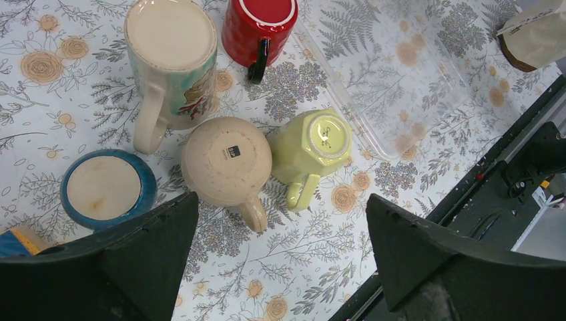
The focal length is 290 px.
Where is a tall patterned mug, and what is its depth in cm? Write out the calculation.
Pixel: (169, 29)
Endpoints: (135, 77), (213, 71)
Size in the image = sqrt((213 - 135)**2 + (77 - 71)**2) = 78 px
Real size ~ 7.1 cm
Depth = focal length * real size / size in the image = 290 * 7.1 / 78 = 26.4 cm
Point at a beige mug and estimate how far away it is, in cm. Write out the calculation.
Pixel: (227, 152)
Endpoints: (181, 169), (269, 176)
Size in the image = sqrt((269 - 181)**2 + (176 - 169)**2) = 88 px
Real size ~ 9.1 cm
Depth = focal length * real size / size in the image = 290 * 9.1 / 88 = 30.0 cm
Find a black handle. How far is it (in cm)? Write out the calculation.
Pixel: (256, 69)
Endpoints: (252, 82), (266, 39)
Size in the image = sqrt((266 - 252)**2 + (82 - 39)**2) = 45 px
Real size ~ 5.8 cm
Depth = focal length * real size / size in the image = 290 * 5.8 / 45 = 37.4 cm
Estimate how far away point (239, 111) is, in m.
0.39
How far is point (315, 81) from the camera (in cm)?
43.8
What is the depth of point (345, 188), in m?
0.42
